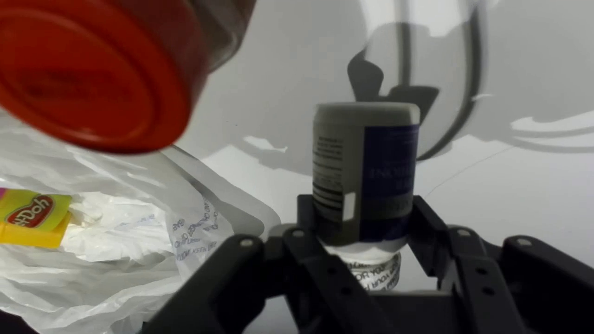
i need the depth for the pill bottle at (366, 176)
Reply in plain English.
Around 12.9 centimetres.
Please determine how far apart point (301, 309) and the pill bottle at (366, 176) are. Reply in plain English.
Estimated: 5.3 centimetres.
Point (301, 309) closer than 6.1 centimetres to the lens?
No
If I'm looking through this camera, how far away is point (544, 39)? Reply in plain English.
About 17.1 centimetres.
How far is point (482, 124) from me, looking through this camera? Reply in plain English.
I'd estimate 21.9 centimetres.
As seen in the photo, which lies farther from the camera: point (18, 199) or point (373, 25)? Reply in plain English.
point (18, 199)
